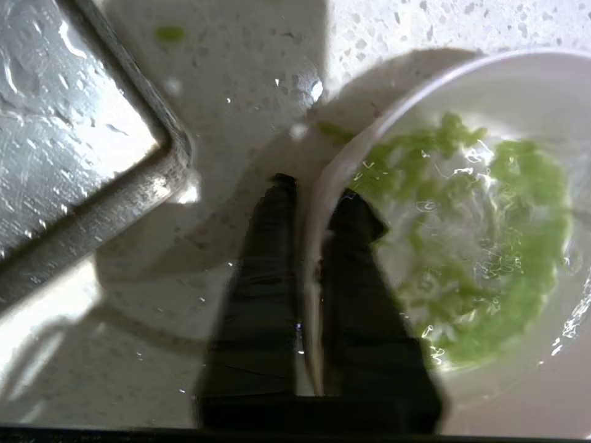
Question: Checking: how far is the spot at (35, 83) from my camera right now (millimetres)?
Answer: 119 millimetres.

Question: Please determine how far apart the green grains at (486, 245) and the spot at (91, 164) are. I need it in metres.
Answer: 0.147 metres.

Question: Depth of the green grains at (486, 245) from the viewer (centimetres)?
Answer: 16.0 centimetres.

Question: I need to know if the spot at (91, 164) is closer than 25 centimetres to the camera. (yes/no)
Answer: Yes.

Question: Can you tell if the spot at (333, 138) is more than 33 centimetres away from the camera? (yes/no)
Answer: No.

